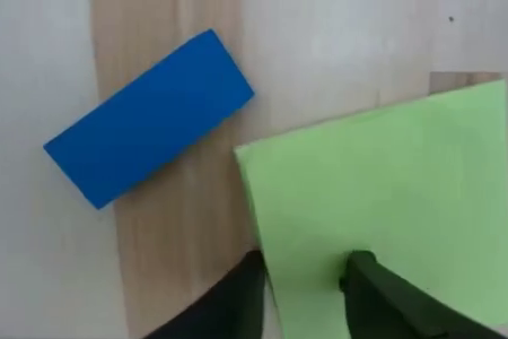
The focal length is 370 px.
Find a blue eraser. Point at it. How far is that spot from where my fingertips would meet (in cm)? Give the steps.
Where the fingertips would meet: at (303, 267), depth ≈ 10.9 cm
Blue eraser: at (149, 116), depth ≈ 7.9 cm
Ahead = object depth - fingertip depth = 7.9 - 10.9 = -3.0 cm
Right of the fingertips ≈ -3.6 cm
Down from the fingertips ≈ -3.8 cm
Total distance = sqrt(ahead^2 + right^2 + down^2) = sqrt((-3.0)^2 + (-3.6)^2 + (-3.8)^2) = 6.0 cm
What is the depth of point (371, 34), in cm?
8.6
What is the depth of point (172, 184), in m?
0.086
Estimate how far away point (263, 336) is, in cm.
10.7
